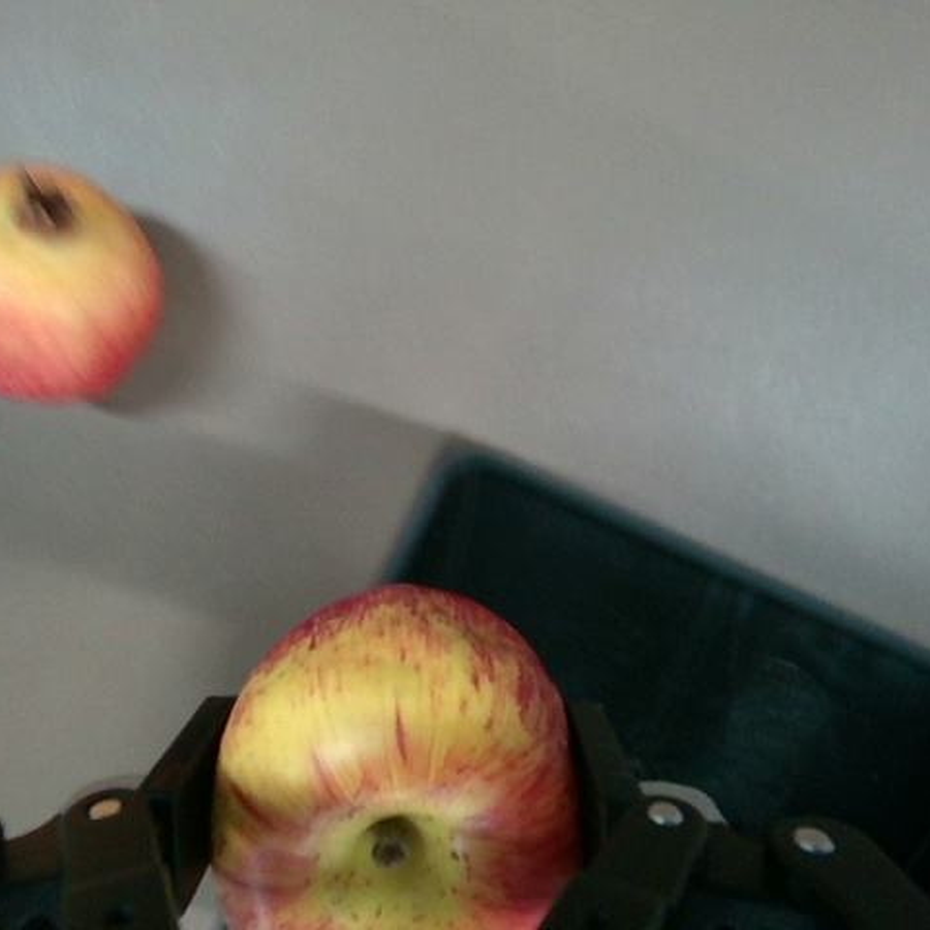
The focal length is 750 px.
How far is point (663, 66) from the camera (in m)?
0.292
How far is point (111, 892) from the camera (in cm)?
8.7
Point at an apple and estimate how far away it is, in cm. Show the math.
Position in the image: (398, 789)
Endpoints: (219, 757), (568, 757)
Size in pixels = 568 - 219 = 349 px
Physical size ≈ 5.9 cm
Distance from the camera = focal length · physical size / size in pixels = 750 · 5.9 / 349 = 12.7 cm
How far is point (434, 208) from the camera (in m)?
0.298
